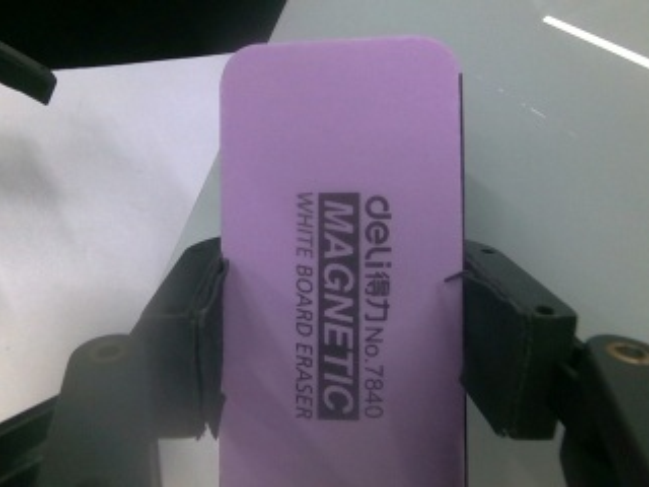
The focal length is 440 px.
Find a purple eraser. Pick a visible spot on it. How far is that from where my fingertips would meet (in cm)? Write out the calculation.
Where the fingertips would meet: at (331, 277), depth ≈ 11.2 cm
Purple eraser: at (343, 410), depth ≈ 8.8 cm
Ahead = object depth - fingertip depth = 8.8 - 11.2 = -2.4 cm
Right of the fingertips ≈ 0.0 cm
Down from the fingertips ≈ 2.5 cm
Distance = sqrt(ahead^2 + right^2 + down^2) = sqrt((-2.4)^2 + 0.0^2 + 2.5^2) = 3.5 cm
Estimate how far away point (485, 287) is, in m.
0.079
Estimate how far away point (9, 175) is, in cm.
31.8
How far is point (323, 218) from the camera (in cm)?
8.9
